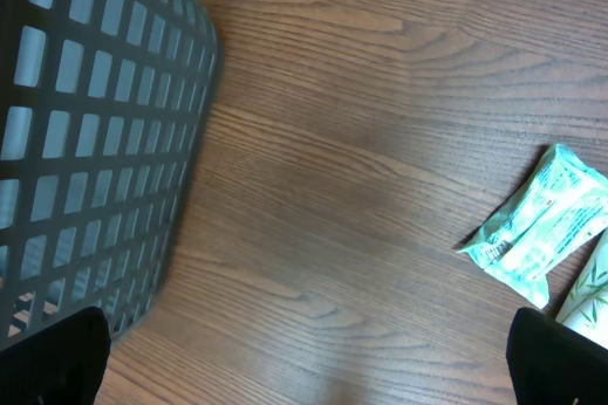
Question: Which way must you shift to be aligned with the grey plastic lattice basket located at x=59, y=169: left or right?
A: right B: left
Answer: B

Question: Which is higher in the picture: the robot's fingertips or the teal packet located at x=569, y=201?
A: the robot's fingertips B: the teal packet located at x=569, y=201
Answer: B

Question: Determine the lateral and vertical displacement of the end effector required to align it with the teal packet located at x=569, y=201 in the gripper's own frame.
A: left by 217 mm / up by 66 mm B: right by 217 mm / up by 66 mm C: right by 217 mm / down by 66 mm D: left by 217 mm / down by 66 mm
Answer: C

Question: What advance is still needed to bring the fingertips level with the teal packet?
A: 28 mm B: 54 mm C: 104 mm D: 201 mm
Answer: D

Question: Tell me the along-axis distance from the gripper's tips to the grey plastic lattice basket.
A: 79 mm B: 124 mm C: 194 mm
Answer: B

